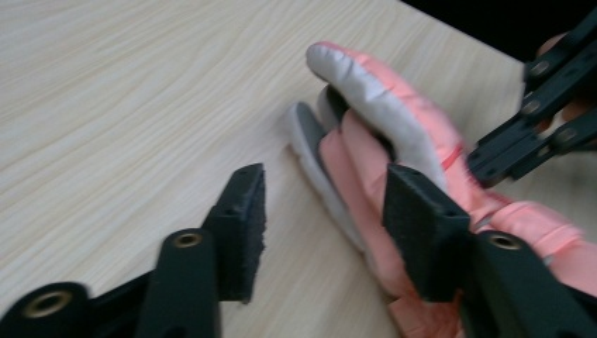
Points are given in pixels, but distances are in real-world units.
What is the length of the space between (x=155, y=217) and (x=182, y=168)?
38 millimetres

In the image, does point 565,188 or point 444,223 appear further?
point 565,188

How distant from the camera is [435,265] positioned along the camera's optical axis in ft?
0.24

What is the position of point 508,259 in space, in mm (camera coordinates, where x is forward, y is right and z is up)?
(61, 42, -18)

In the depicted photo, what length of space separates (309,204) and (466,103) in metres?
0.21

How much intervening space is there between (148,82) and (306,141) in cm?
13.7

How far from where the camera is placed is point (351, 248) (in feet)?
0.65

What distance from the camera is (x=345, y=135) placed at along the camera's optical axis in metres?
0.18

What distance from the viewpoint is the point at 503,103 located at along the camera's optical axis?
1.031 feet

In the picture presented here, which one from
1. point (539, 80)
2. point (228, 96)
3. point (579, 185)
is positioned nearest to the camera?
point (539, 80)

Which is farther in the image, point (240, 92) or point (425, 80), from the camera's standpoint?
point (425, 80)

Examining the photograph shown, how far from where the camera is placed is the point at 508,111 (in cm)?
30.8

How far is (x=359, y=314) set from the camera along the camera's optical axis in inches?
7.02

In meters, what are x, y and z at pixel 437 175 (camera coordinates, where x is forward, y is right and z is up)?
(0.136, 0.062, -0.003)

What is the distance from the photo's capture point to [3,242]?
164 mm

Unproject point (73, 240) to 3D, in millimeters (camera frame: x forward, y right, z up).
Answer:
(171, -127, -40)

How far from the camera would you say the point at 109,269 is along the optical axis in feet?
0.55

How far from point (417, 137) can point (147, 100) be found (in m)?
0.20

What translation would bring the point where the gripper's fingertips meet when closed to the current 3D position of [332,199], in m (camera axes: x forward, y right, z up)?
(0.088, 0.013, -0.012)

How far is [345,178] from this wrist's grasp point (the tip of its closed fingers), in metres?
0.08

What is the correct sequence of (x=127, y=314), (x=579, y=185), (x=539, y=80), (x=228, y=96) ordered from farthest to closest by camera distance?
(x=579, y=185) → (x=228, y=96) → (x=539, y=80) → (x=127, y=314)

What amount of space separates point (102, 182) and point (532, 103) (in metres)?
0.25

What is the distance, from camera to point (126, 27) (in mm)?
271

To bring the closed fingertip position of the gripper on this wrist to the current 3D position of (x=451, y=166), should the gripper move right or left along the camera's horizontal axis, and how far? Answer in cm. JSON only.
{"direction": "right", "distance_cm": 6.5}

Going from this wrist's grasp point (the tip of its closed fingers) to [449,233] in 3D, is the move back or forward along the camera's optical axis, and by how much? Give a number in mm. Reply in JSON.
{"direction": "back", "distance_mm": 42}
